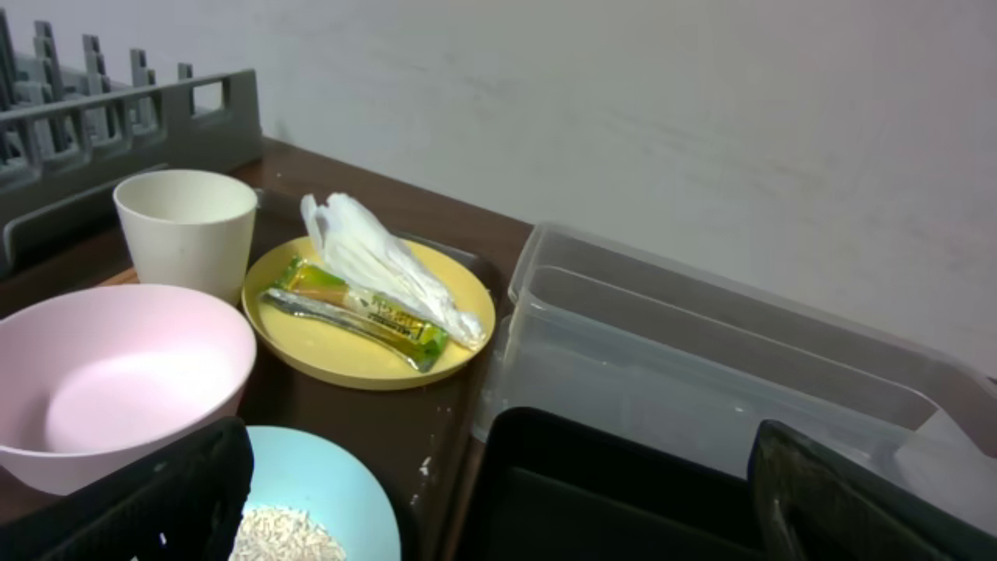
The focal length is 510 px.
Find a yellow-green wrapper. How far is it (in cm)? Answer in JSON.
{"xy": [309, 293], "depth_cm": 36.8}
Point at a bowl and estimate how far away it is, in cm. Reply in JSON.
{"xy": [130, 356], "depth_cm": 28.9}
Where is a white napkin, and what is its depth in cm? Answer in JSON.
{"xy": [368, 257], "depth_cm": 41.6}
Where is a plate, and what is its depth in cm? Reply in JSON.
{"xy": [323, 351], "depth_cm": 34.5}
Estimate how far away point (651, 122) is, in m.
0.539
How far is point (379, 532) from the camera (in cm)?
21.4
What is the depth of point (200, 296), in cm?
29.1
